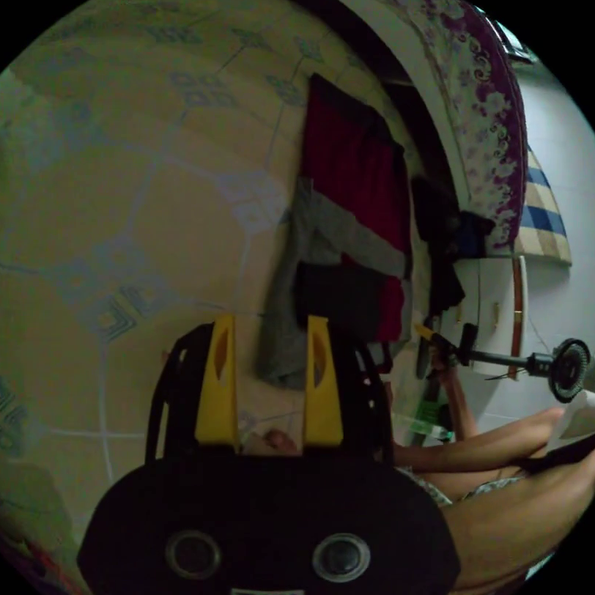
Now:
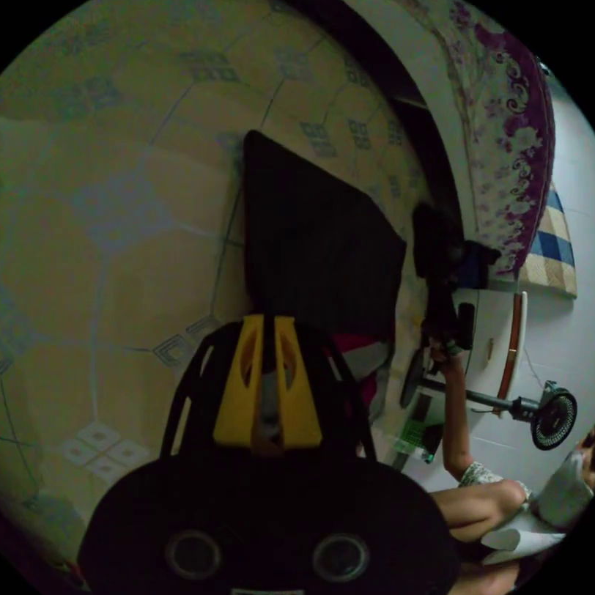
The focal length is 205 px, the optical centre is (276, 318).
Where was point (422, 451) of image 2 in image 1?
[440, 429]
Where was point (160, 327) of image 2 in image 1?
[220, 162]
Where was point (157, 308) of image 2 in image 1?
[221, 148]
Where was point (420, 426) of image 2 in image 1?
[434, 407]
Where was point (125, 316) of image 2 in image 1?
[193, 143]
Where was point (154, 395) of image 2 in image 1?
[199, 220]
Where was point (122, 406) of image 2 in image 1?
[161, 221]
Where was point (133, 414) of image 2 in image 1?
[170, 235]
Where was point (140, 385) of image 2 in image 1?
[188, 204]
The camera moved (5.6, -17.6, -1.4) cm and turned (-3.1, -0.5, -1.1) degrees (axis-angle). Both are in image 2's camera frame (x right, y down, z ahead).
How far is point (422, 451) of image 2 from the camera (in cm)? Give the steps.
Match in image 1: (440, 429)
Lens distortion: too large to triangulate
Depth ≈ 85.2 cm
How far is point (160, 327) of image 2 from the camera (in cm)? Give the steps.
Match in image 1: (220, 162)
Lens distortion: too large to triangulate
Depth ≈ 17.4 cm
